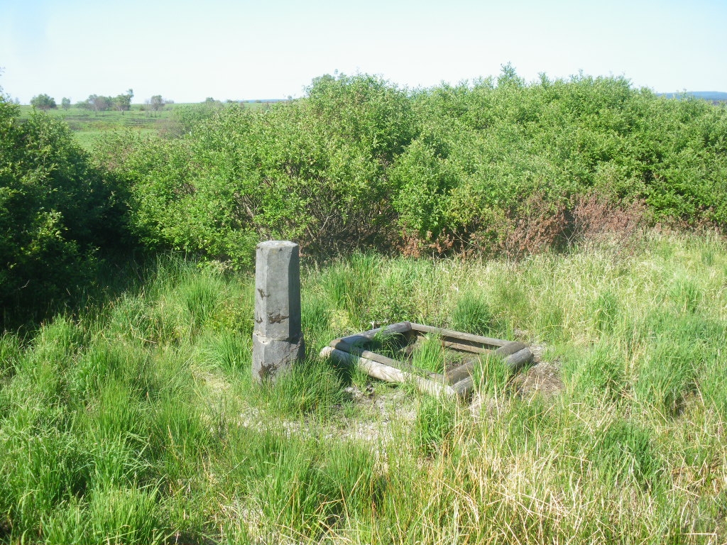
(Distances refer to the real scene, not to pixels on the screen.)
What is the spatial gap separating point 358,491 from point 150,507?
104 centimetres

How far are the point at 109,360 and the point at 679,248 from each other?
7785 mm

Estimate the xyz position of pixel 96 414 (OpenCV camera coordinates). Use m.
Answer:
(-1.66, 0.88, 3.57)

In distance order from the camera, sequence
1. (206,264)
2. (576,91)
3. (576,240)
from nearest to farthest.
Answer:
(206,264)
(576,240)
(576,91)

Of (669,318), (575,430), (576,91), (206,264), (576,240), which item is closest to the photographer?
(575,430)

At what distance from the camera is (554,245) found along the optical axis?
8.37 meters

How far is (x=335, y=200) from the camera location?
7.47 m

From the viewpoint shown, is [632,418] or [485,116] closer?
[632,418]

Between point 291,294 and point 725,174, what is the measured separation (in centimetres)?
827

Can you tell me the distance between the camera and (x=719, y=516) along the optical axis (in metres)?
3.09

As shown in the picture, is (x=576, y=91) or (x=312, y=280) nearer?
(x=312, y=280)

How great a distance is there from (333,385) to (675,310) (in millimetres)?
3604

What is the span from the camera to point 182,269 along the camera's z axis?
670cm

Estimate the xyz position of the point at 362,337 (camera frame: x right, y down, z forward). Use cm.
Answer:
(-1, 60, 531)

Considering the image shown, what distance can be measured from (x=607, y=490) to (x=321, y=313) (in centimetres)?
332

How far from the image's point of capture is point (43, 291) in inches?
221

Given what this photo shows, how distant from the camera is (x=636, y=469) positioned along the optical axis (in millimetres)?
3283

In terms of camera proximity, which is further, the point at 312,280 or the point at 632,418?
the point at 312,280

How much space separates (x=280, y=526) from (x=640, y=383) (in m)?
2.80

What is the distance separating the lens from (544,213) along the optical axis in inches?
313

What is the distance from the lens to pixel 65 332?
4.91 m

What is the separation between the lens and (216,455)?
3465 millimetres

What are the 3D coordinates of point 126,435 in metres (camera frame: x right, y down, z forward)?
(-1.39, 0.96, 3.36)
